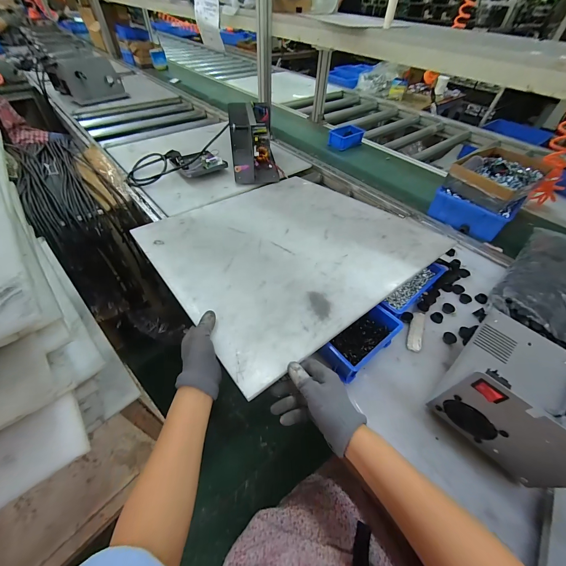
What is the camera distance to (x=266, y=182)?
92.8 centimetres

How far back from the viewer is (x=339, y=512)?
44.9 centimetres

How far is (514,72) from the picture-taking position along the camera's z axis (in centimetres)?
54.6

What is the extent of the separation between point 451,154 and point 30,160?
2.483 m

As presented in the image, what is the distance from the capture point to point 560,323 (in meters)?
0.531

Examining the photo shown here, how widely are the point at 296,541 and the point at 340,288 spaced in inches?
15.94

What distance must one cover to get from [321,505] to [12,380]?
18.84 inches

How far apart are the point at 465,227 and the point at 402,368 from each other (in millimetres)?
509

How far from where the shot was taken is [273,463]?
40.07 inches

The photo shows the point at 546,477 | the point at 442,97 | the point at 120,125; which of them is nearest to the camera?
the point at 546,477

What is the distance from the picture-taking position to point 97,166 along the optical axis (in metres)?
0.988

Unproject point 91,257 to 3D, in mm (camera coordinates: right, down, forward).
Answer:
(-613, -83, 845)

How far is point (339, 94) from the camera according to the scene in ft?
5.793

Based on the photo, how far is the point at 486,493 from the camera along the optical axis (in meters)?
0.382

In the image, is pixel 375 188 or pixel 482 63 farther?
pixel 375 188

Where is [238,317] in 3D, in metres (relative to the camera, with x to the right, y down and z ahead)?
(-0.079, 0.062, 0.476)

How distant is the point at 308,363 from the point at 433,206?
67.4cm

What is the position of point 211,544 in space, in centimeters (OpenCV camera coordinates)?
(-23.5, 86.3, 87.2)

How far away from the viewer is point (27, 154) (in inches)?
38.46

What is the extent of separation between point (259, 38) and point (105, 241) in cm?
89.8

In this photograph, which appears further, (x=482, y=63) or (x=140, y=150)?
(x=140, y=150)

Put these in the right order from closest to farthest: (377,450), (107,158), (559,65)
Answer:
(377,450)
(559,65)
(107,158)

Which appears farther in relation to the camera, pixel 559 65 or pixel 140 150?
pixel 140 150
